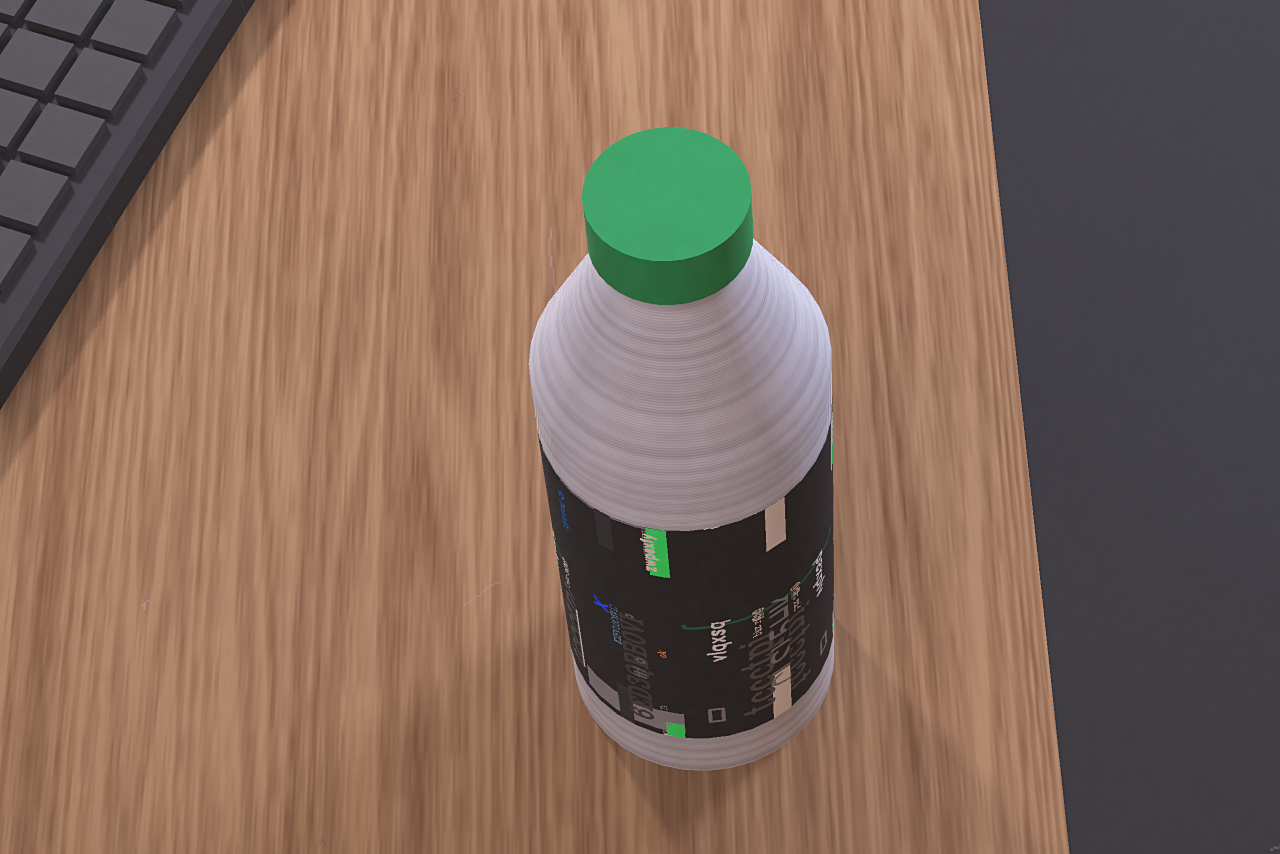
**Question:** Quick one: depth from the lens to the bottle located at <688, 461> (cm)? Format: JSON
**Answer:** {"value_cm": 56}

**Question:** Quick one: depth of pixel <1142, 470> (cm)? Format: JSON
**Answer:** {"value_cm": 70}

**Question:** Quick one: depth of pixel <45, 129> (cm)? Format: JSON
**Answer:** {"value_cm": 75}

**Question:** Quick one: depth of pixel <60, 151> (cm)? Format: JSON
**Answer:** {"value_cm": 75}

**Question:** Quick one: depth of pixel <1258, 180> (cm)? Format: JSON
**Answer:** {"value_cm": 74}

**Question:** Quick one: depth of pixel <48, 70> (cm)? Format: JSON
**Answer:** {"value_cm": 76}

